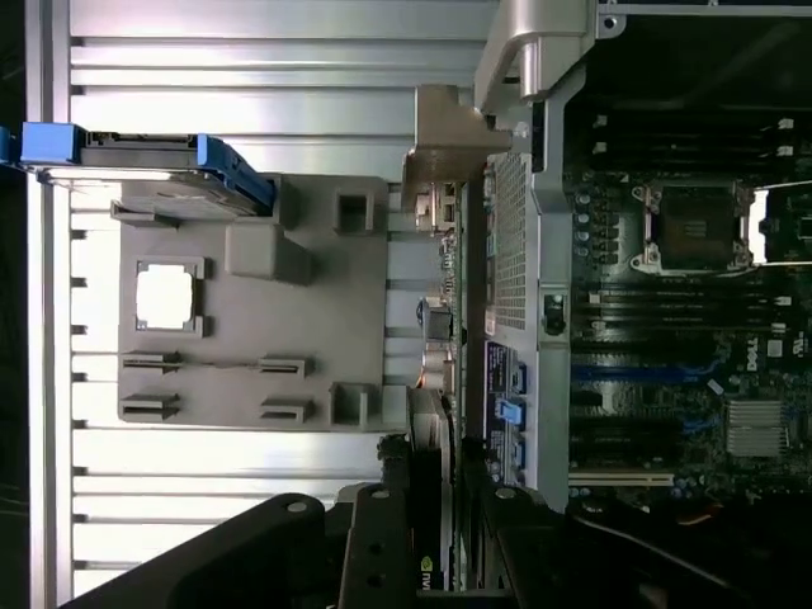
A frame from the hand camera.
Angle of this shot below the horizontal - 87 deg
